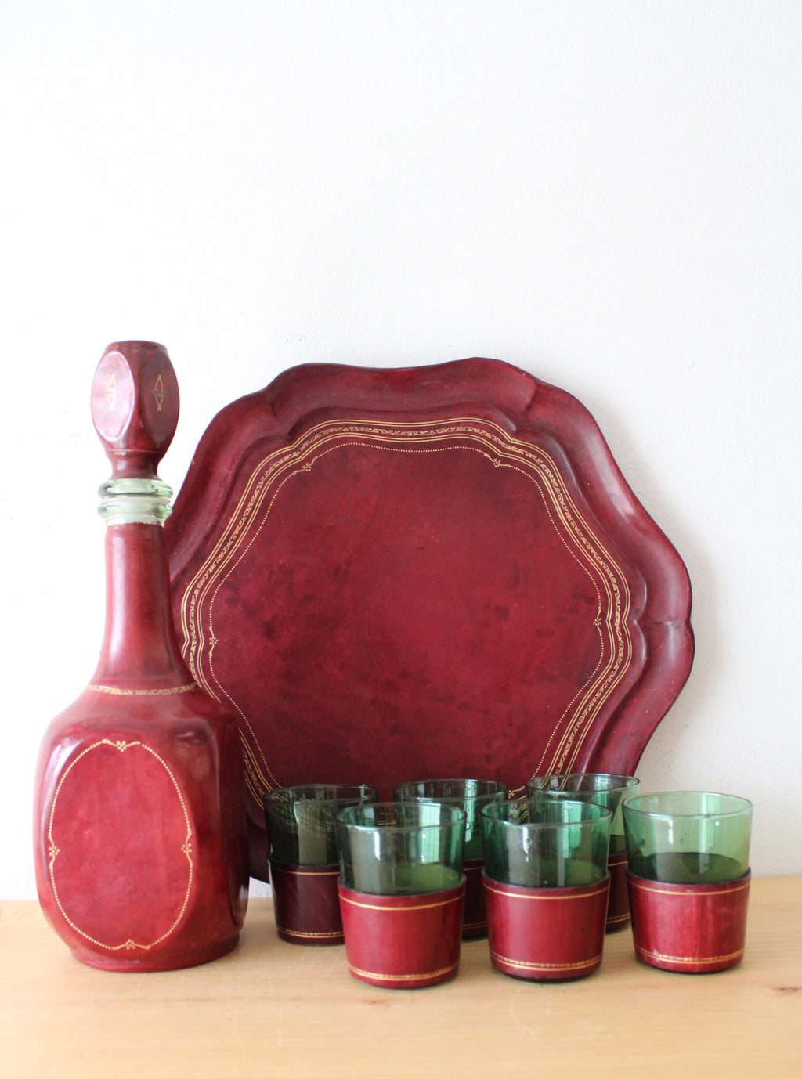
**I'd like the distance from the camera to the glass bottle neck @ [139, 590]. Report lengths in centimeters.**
65.8cm

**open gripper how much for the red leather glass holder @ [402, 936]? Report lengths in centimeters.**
4.9cm

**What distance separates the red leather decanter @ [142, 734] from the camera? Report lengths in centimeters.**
63.6cm

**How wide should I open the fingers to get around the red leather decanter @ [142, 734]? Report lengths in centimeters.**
8.5cm

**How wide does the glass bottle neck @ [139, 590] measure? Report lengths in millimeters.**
29mm

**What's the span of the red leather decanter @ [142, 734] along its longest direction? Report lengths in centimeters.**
27.9cm

